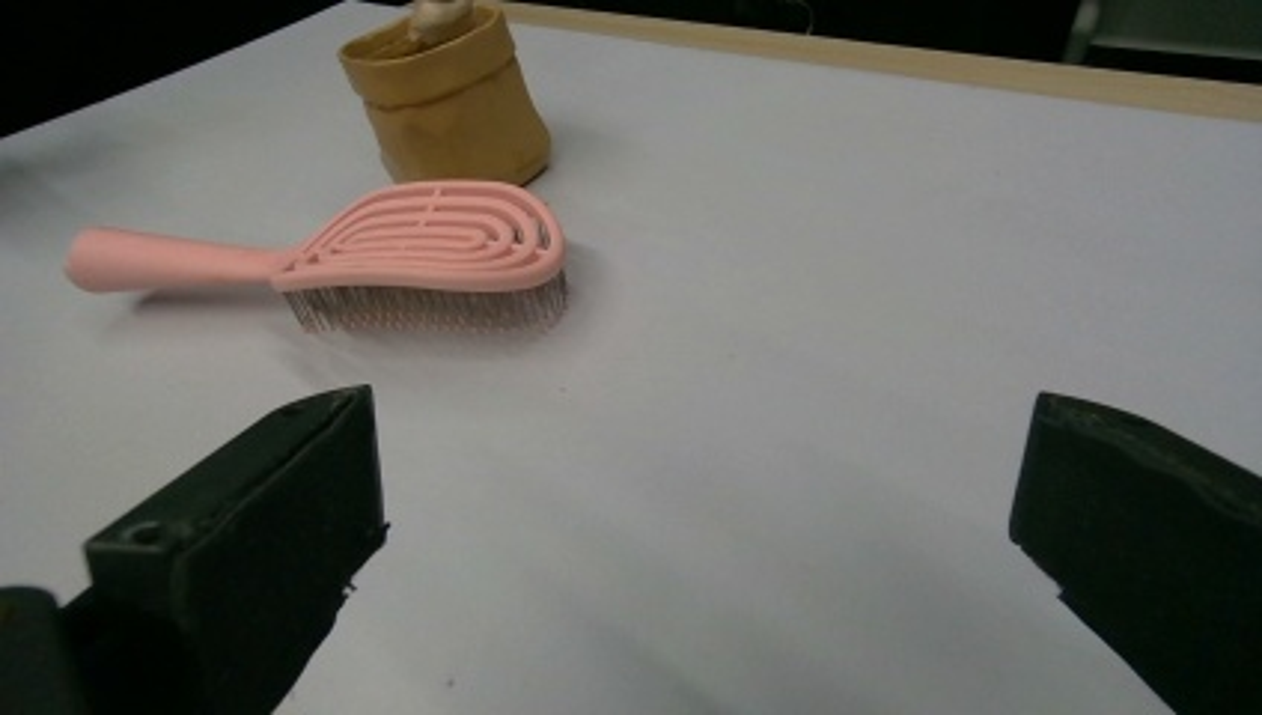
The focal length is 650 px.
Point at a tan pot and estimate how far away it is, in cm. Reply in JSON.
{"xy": [453, 117], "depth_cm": 29.1}
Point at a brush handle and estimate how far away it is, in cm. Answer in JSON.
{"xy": [120, 260], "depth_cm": 27.8}
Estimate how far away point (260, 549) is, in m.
0.062
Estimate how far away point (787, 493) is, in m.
0.187
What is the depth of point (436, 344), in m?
0.257
